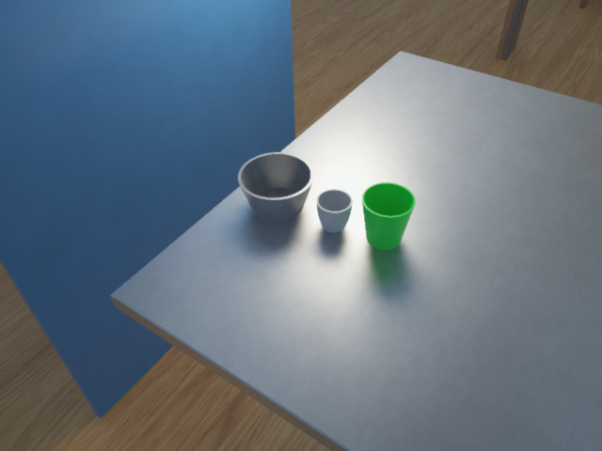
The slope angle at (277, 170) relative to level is 74°.
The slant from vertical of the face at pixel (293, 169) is 16°.
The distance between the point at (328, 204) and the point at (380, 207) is 8 centimeters.
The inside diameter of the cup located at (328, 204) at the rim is 5 centimeters.
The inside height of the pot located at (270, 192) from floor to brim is 6 centimeters.
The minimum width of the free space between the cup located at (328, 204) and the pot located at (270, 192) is 2 centimeters.
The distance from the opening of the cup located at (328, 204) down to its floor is 5 centimeters.
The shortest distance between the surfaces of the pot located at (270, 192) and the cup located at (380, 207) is 9 centimeters.
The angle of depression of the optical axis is 44°.
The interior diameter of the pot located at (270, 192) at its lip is 11 centimeters.
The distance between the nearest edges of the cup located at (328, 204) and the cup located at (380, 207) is 2 centimeters.
